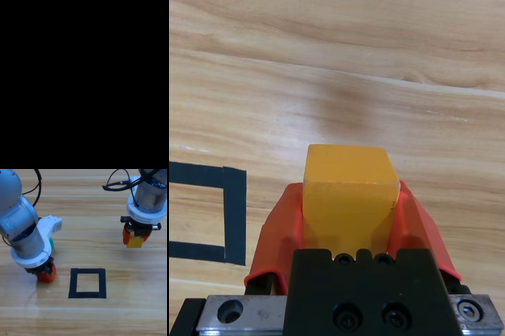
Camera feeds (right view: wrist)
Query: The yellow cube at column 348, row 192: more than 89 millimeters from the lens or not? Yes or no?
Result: Yes.
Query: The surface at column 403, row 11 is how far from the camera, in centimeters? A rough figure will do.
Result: 18 centimeters.
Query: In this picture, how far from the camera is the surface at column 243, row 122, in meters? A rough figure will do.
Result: 0.21 meters.
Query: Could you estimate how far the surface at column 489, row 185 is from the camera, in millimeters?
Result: 232 millimeters.
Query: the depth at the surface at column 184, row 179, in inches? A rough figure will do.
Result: 9 inches.
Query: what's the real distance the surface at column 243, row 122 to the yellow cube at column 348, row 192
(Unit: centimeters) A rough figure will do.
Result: 13 centimeters.
